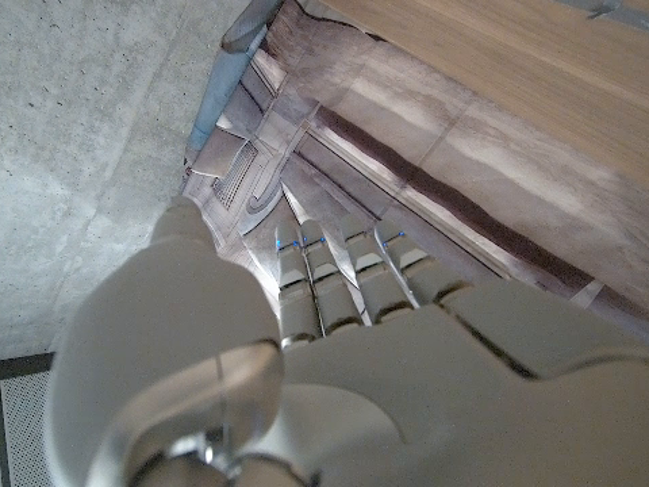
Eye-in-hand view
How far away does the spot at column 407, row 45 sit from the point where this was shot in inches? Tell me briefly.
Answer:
It's about 24.1 inches away.
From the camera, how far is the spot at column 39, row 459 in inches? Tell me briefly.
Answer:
Maybe 35.7 inches.
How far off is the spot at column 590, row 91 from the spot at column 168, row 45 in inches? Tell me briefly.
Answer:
34.8 inches
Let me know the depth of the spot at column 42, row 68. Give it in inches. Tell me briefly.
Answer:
25.1 inches from the camera.
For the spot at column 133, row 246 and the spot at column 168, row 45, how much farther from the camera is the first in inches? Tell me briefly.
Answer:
Something like 12.3 inches.
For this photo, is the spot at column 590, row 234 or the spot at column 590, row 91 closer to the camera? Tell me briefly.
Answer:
Looks like the spot at column 590, row 91.
